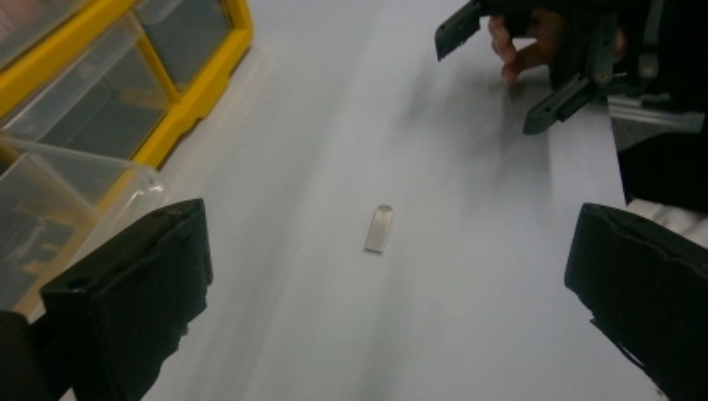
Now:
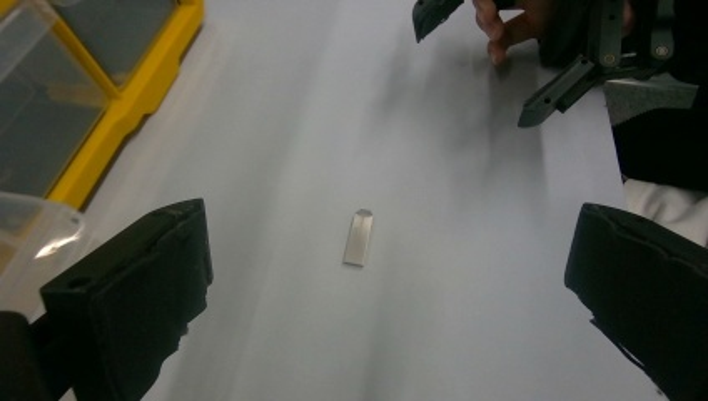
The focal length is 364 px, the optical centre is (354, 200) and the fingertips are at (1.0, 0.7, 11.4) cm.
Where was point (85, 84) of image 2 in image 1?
[153, 89]
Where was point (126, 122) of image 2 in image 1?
[182, 123]
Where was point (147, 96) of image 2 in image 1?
[202, 102]
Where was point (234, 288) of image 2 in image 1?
[261, 274]
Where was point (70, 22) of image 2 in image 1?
[152, 38]
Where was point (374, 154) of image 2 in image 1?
[396, 158]
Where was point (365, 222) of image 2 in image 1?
[385, 216]
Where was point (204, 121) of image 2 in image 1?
[248, 126]
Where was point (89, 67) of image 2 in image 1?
[159, 75]
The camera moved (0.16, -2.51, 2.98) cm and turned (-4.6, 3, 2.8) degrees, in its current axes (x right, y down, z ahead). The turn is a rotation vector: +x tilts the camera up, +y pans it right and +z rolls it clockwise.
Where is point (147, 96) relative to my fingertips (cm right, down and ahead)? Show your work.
In image 1: (202, 102)
Lens distortion: small
Corrected for the turn = (202, 102) rotated by (4.6, -3, -2.8) degrees = (169, 76)
Shift in x = 169 - 147 = 22 px
Pixels from centre = 169 - 354 = -185 px
Depth = (focal length * move right - pixels from centre * move ahead) / shift = (364 * 0.16 - (-185) * 2.98) / 22 = (58.24 - (-551.3)) / 22 = 609.54 / 22 = 27.7 cm
Right of the camera ~ -15.9 cm
Down from the camera ~ -8.1 cm
From the fingertips = (right, down, depth) - fingertips = (-15.9, -8.1, 27.7) - (1.0, 0.7, 11.4) = (-16.9, -8.8, 16.3) cm
Is that point where the fingertips would close? no
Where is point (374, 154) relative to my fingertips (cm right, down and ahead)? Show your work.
In image 1: (396, 158)
Lens distortion: small
Corrected for the turn = (396, 158) rotated by (4.6, -3, -2.8) degrees = (374, 127)
Shift in y = 127 - 154 = -27 px
Pixels from centre = 127 - 200 = -73 px
Depth = (focal length * move down - pixels from centre * move ahead) / shift = (364 * (-2.51) - (-73) * 2.98) / (-27) = (-913.64 - (-217.54)) / (-27) = -696.1 / (-27) = 25.8 cm
Right of the camera = (x - centre x) * depth / focal length = (374 - 354) * 25.8 / 364 = 1.4 cm
Down from the camera = (y - centre y) * depth / focal length = (154 - 200) * 25.8 / 364 = -3.3 cm
From the fingertips = (right, down, depth) - fingertips = (1.4, -3.3, 25.8) - (1.0, 0.7, 11.4) = (0.4, -4.0, 14.4) cm
Is that point where the fingertips would close? no
